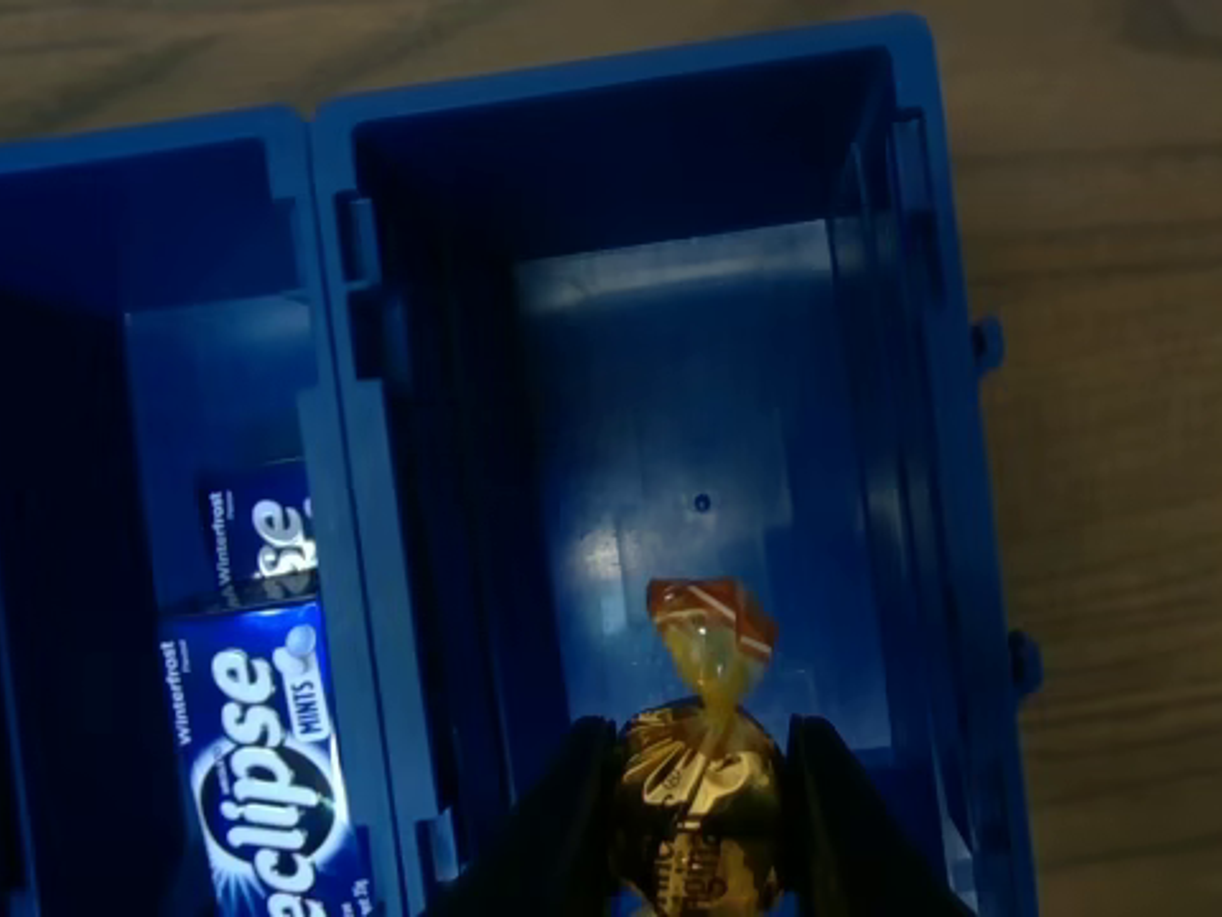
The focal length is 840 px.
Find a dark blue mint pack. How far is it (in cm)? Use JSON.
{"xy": [255, 497], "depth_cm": 18.4}
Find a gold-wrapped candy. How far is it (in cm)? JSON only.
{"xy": [698, 790], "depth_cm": 8.5}
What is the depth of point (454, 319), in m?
0.166
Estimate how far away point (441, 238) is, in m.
0.166
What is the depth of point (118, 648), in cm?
19.3
